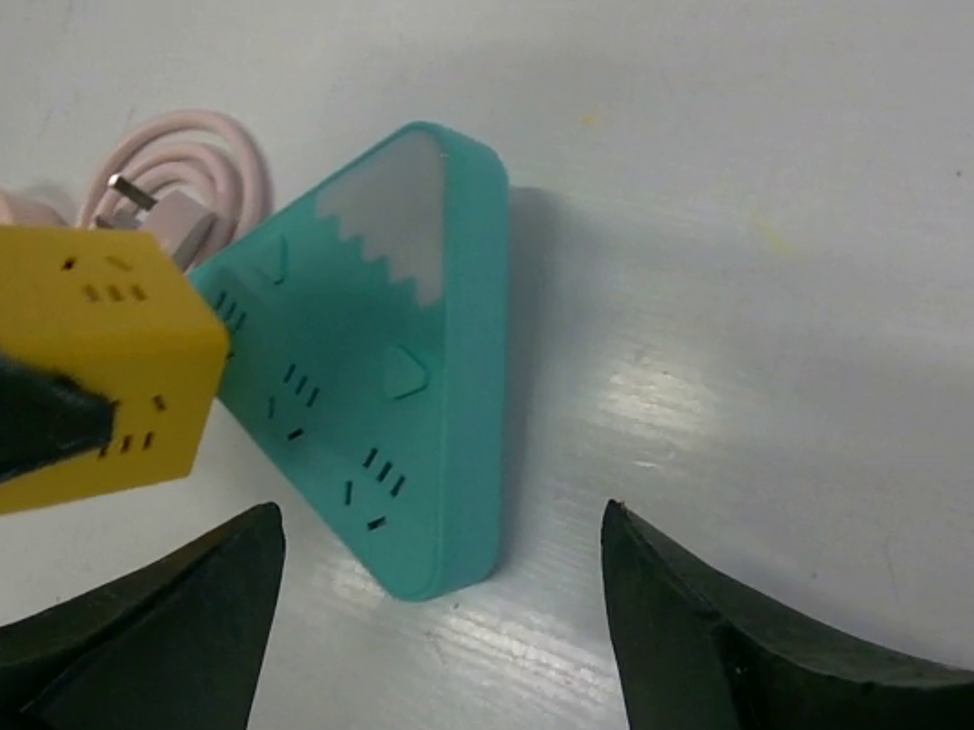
If the teal mountain-shaped power strip were pulled directly toward the yellow cube socket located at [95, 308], would it move to the right or left in the image?
left
If the teal mountain-shaped power strip got shoved toward the yellow cube socket, would it move to the right from the camera's view?
no
